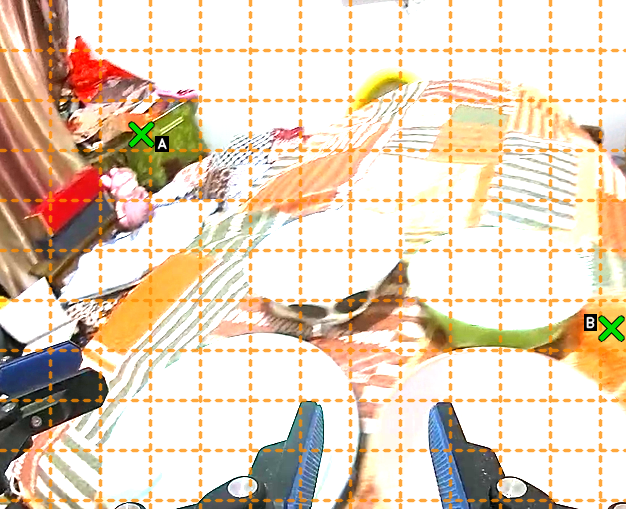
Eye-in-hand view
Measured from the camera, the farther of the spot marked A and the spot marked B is the spot marked A.
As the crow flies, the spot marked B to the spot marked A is 175.5 centimetres.
